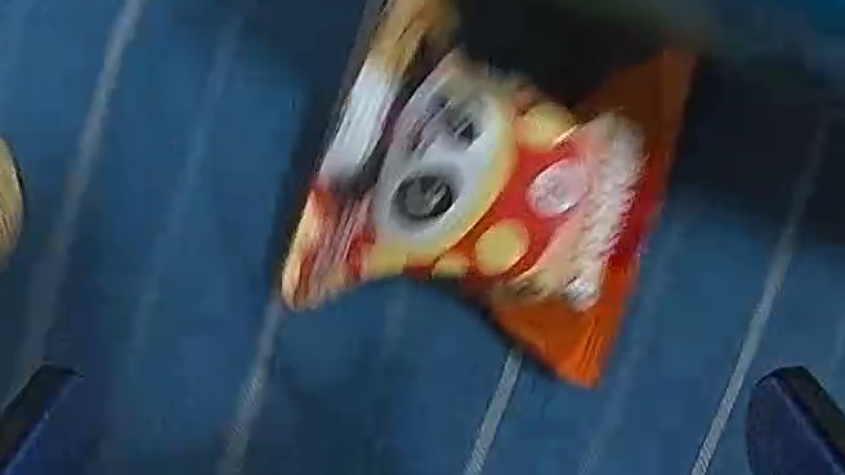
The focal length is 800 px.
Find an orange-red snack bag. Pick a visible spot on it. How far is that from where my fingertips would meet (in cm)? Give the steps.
Where the fingertips would meet: pixel (417, 345), depth ≈ 13.1 cm
Orange-red snack bag: pixel (452, 167), depth ≈ 17.0 cm
Forward = object depth - fingertip depth = 17.0 - 13.1 = 3.9 cm
Right of the fingertips ≈ 0.8 cm
Down from the fingertips ≈ -2.8 cm
Total distance = √(forward² + right² + down²) = √(3.9² + 0.8² + (-2.8)²) = 4.9 cm
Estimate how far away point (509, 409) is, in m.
0.202
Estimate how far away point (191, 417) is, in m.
0.200
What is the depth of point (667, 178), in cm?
20.5
